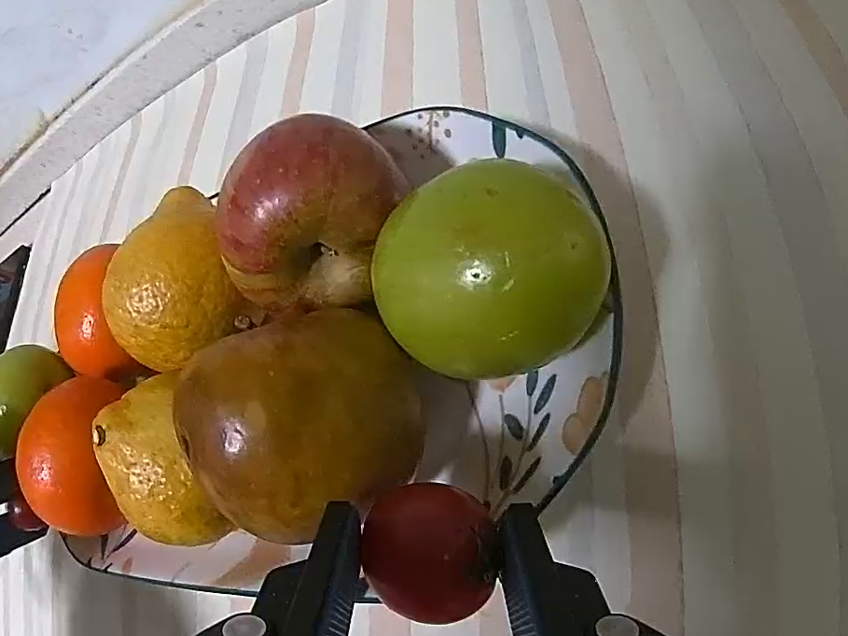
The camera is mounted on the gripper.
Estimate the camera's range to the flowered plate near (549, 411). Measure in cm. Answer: 15.1 centimeters
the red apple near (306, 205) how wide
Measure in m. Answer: 0.056 meters
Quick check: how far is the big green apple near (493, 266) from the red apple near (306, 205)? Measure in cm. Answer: 6.0 centimeters
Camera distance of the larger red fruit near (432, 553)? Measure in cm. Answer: 11.0 centimeters
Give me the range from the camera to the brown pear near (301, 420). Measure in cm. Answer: 12.7 centimeters
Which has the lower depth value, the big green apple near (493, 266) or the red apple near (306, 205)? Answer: the big green apple
